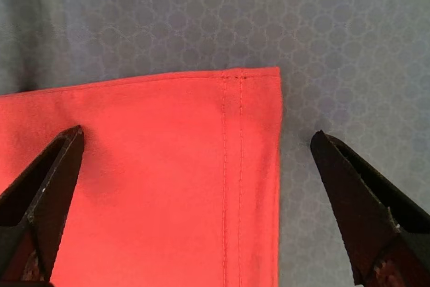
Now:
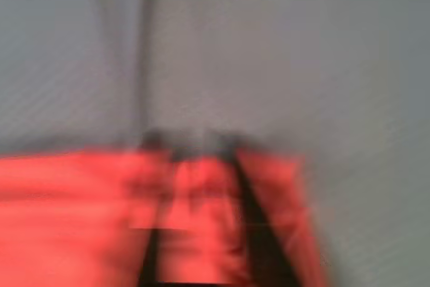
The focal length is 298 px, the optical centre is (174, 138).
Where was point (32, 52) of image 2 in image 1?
out of view
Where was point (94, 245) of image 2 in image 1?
out of view
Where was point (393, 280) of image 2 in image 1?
out of view
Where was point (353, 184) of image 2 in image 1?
out of view
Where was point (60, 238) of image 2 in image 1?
out of view
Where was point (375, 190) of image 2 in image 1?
out of view
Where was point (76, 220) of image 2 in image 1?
out of view
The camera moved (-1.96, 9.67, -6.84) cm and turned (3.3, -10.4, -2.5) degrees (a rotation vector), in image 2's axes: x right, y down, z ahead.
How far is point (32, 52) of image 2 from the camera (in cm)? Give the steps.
In image 1: out of view, so can't triangulate
Estimated depth ≈ 21.4 cm
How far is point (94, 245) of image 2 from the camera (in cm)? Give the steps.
In image 1: out of view, so can't triangulate
Estimated depth ≈ 17.9 cm
